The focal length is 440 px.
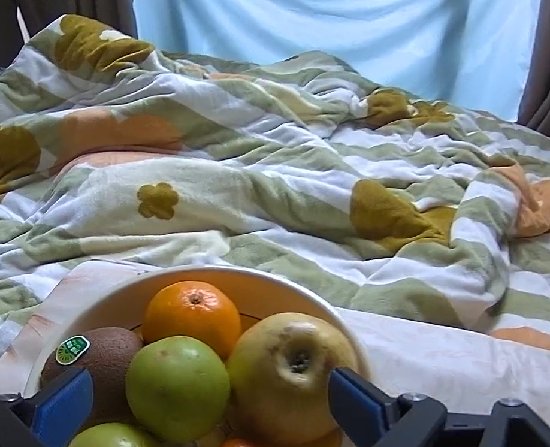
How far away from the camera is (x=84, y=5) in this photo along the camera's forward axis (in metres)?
1.202

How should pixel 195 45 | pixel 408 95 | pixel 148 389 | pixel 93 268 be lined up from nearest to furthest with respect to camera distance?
pixel 148 389 < pixel 93 268 < pixel 408 95 < pixel 195 45

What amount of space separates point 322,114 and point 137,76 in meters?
0.394

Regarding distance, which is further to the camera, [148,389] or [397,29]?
[397,29]

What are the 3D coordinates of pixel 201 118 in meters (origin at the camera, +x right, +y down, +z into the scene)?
(-0.132, -0.196, 0.811)

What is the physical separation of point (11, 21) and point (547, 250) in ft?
5.349

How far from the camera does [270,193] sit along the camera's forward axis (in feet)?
2.240

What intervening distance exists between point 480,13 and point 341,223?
99.0 cm

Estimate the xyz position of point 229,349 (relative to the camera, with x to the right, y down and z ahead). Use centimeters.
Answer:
(-2.4, 6.9, 23.9)

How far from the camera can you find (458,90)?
4.351 feet

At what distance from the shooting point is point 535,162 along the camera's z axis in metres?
0.923

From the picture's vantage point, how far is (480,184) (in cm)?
72.3

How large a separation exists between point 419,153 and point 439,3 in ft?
2.106

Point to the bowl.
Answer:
[315,304]

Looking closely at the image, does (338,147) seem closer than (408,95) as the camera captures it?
Yes

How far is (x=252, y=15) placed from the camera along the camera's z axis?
1.335 metres

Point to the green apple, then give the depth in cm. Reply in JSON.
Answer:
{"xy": [178, 388], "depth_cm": 18.9}

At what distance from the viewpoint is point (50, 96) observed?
87.3cm

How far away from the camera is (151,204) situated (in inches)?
25.74
